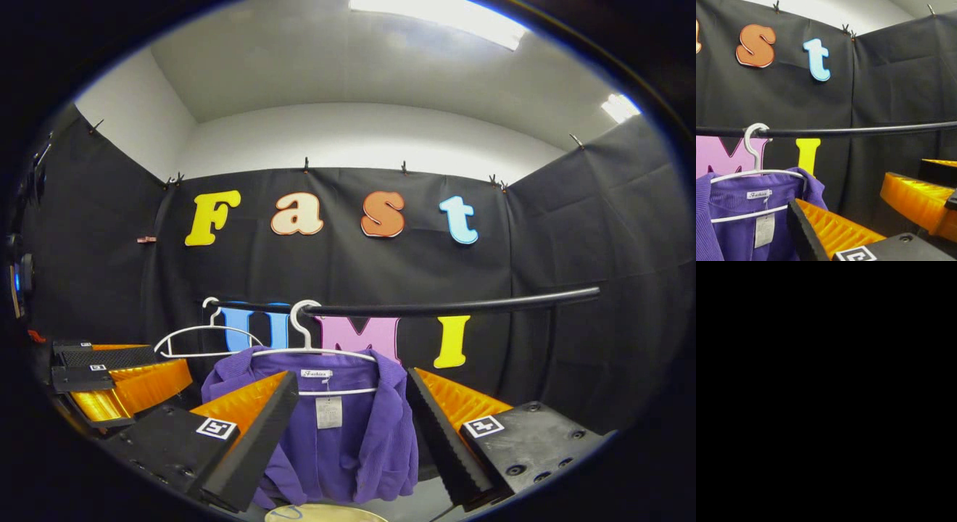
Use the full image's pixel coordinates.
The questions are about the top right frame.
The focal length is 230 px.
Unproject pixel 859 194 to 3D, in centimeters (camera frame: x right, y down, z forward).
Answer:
(21.6, 41.7, 126.0)

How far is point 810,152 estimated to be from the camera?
113.4cm

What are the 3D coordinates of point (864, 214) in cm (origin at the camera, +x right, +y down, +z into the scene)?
(26.0, 54.8, 122.1)

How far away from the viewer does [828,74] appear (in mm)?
1211

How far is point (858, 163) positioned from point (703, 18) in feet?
3.932

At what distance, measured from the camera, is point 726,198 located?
1.116 feet

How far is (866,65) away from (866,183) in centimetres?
76.4

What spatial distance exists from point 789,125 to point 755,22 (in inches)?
24.28

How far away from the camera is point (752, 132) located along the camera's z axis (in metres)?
0.356

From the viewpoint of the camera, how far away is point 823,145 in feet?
3.897

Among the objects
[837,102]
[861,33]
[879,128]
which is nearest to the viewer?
[879,128]

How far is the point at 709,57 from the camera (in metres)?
0.789

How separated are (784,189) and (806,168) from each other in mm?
679

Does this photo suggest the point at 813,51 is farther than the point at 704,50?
Yes

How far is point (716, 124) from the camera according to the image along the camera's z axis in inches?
31.67

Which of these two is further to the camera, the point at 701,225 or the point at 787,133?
the point at 787,133

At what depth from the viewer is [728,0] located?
859 millimetres

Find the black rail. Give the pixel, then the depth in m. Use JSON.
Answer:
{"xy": [782, 132], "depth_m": 0.370}
